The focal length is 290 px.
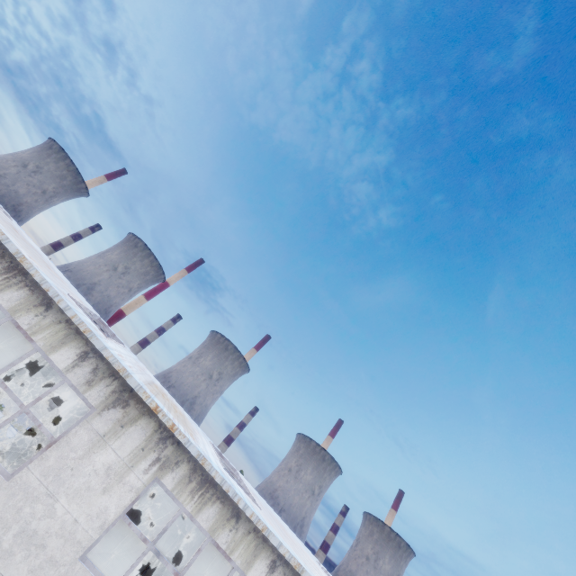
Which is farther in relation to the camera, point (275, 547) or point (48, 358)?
point (275, 547)

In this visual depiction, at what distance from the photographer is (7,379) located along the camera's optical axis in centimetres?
1909

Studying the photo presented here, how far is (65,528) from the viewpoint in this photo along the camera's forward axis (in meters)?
6.75

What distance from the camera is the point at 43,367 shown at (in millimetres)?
20062

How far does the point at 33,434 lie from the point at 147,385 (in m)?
16.8

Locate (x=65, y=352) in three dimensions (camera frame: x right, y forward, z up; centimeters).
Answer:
(-606, 784, -175)

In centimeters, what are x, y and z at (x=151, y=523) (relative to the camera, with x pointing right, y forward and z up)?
(-936, 1977, -1615)

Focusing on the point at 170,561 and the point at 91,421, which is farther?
the point at 170,561

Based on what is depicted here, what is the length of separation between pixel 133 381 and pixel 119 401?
722mm

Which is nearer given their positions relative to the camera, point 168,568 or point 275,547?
point 168,568

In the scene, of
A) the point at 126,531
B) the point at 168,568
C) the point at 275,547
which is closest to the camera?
the point at 168,568

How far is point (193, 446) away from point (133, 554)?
730 inches

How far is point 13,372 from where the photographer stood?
19312 mm

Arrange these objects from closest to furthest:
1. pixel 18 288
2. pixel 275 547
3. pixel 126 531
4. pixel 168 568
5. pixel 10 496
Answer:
pixel 10 496 < pixel 168 568 < pixel 18 288 < pixel 275 547 < pixel 126 531

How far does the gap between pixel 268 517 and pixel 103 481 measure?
602cm

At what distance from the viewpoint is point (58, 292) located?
26.4 ft

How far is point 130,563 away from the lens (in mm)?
18656

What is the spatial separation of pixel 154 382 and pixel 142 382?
4210 millimetres

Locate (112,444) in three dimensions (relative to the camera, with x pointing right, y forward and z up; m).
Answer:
(-4.63, 7.62, -4.13)

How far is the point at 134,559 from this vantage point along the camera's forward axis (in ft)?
61.7

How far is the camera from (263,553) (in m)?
8.23

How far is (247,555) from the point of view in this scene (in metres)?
8.05

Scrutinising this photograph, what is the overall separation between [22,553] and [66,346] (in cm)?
451
